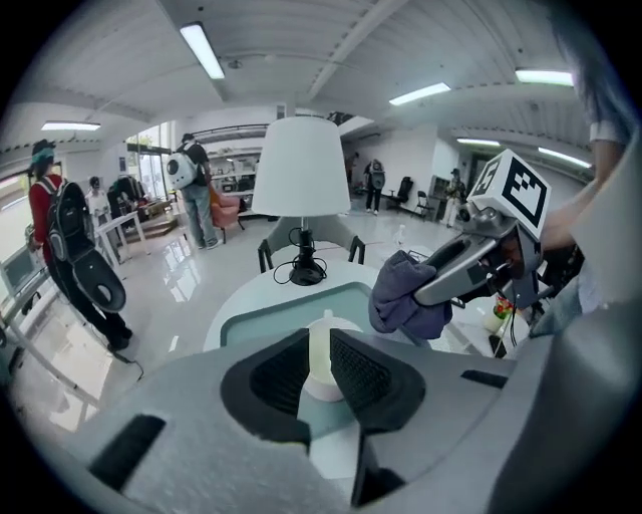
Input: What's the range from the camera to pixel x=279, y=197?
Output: around 23.5 cm
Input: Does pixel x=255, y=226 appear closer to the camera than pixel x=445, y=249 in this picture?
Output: no
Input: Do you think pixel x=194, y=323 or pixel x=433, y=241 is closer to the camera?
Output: pixel x=194, y=323
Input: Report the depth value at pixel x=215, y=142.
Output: around 237.7 cm
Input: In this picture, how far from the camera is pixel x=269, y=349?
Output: around 7.0 cm
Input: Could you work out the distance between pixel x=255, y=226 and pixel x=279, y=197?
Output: around 275.4 cm
